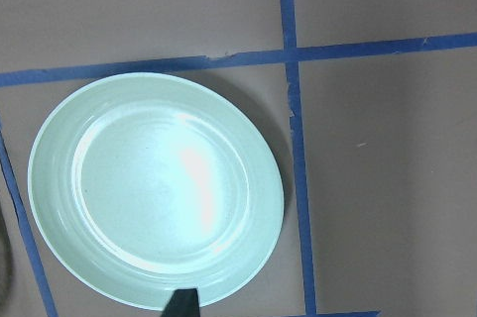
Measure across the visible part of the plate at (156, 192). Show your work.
True span ~ 19.4 cm
Edge pixels: (31, 203), (280, 177)
Span in the image = sqrt((280 - 31)**2 + (203 - 177)**2) = 250 px
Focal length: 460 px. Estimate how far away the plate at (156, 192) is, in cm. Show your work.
Distance from the camera = focal length * true span / span in the image = 460 * 19.4 / 250 = 35.7 cm
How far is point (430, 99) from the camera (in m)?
0.356
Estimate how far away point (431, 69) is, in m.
0.348
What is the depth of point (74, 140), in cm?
35.6
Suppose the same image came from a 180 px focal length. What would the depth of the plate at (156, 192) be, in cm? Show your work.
Distance from the camera = focal length * true span / span in the image = 180 * 19.4 / 250 = 14.0 cm
